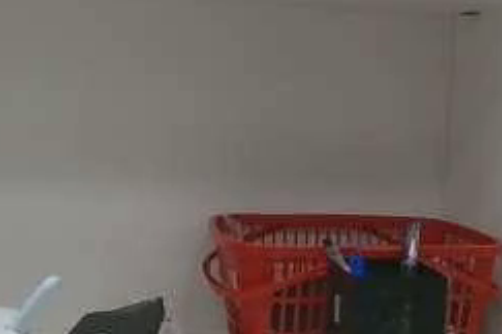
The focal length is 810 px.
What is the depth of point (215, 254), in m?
0.778
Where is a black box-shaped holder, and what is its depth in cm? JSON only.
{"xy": [389, 314], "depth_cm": 56.9}
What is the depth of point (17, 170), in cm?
75.4
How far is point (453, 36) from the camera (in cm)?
85.4
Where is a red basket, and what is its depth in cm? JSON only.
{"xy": [269, 269], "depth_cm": 63.7}
